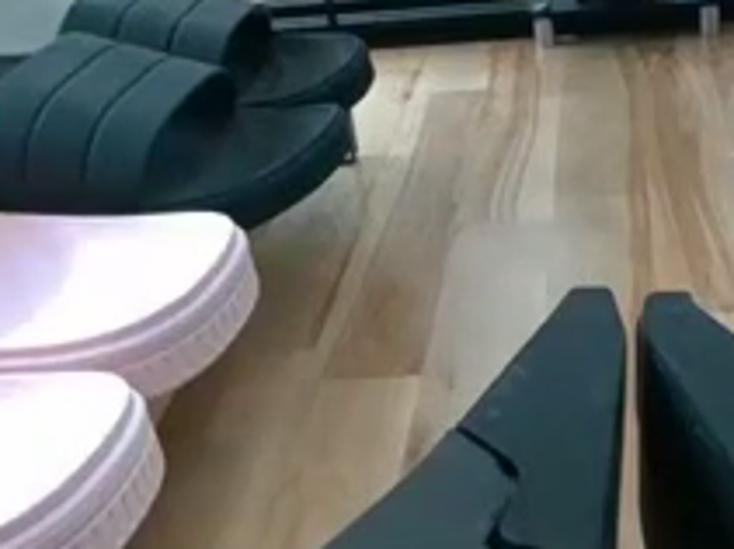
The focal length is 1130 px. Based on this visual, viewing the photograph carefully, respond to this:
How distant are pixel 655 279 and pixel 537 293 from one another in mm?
49

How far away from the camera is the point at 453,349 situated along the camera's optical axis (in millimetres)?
438

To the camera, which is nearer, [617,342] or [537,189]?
[617,342]

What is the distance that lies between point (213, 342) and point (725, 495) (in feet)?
1.011

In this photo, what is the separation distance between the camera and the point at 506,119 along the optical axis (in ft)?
2.074

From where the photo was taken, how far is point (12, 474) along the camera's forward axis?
0.323 m

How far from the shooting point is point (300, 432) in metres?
0.409

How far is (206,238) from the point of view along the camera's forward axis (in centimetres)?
38.4

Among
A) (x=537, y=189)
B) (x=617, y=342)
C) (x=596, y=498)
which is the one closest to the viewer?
(x=596, y=498)

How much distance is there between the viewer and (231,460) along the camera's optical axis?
0.402 m

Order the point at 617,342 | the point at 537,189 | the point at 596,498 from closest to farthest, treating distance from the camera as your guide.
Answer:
the point at 596,498
the point at 617,342
the point at 537,189

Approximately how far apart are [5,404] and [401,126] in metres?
0.344

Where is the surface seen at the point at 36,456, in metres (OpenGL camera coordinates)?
(-0.086, -0.048, -0.325)

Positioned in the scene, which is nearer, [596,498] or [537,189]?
[596,498]

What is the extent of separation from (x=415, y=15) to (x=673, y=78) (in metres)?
0.200

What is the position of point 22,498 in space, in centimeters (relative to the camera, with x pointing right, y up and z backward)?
(-8.6, -5.6, -31.1)

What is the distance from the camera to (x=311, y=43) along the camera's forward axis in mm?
539

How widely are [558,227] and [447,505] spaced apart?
0.451 meters

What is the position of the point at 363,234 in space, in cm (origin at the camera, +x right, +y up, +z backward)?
(0.0, 1.9, -53.3)

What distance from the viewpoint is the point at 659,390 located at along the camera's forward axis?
8.5 centimetres

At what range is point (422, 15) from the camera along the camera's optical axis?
30.10 inches

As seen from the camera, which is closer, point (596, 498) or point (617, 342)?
point (596, 498)

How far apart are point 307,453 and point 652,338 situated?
0.313 metres
